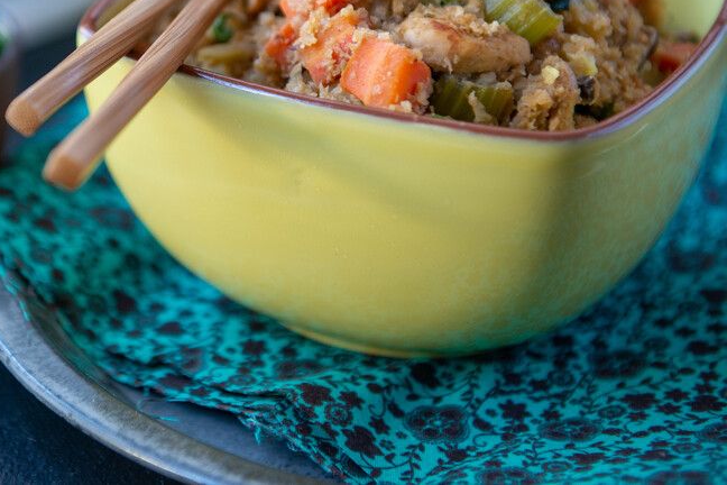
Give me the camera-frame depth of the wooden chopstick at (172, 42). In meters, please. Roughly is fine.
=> 0.41 m
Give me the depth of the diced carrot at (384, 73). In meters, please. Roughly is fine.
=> 0.40 m
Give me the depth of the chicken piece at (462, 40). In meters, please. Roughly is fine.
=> 0.40 m
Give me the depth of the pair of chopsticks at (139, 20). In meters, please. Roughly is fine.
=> 0.42 m
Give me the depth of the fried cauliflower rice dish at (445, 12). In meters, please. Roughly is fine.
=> 0.41 m
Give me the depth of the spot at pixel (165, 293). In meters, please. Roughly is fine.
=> 0.47 m
